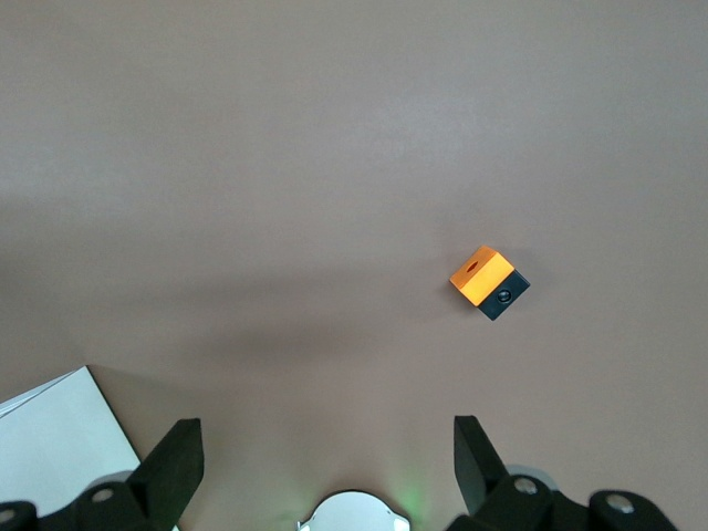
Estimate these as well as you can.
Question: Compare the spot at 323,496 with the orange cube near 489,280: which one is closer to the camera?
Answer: orange cube near 489,280

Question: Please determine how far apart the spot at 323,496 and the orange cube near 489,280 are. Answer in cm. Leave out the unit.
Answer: 46.1

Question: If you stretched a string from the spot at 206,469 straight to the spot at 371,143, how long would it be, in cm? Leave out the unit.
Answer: 59.1

